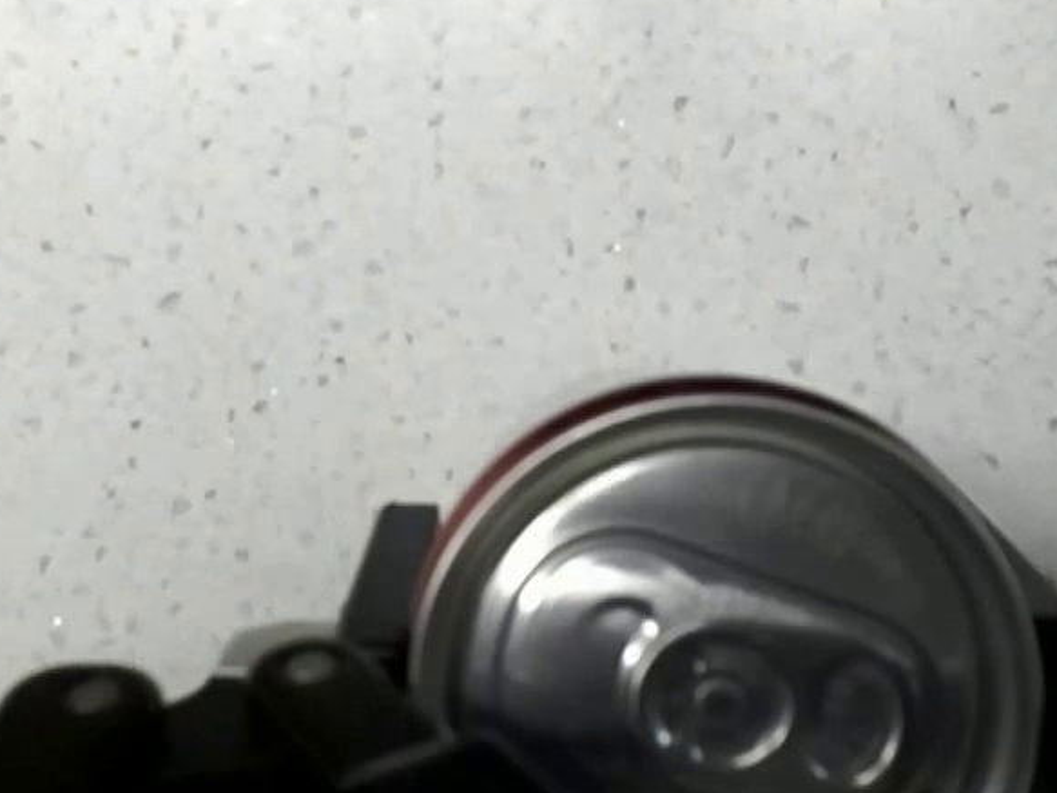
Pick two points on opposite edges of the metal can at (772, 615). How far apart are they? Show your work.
Physical span ~ 5.7 cm
Opposite edges: (417, 615), (1030, 615)
Apparent span = 1030 - 417 = 613 px
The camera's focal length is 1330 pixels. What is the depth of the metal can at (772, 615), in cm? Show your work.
Depth = focal length * physical span / apparent span = 1330 * 5.7 / 613 = 12.4 cm
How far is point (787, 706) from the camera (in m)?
0.12
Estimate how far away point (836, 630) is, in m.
0.12
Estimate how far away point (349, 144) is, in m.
0.23
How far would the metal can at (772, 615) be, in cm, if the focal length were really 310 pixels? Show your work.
Depth = focal length * physical span / apparent span = 310 * 5.7 / 613 = 2.9 cm
